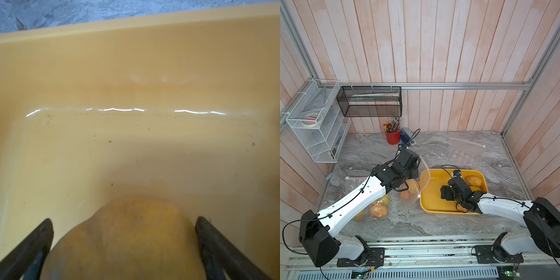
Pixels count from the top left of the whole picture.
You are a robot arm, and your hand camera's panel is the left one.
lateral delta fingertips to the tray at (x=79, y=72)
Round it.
left by 4 cm
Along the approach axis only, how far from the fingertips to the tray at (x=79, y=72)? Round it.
roughly 7 cm
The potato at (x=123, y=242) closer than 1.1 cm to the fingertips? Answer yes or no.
no
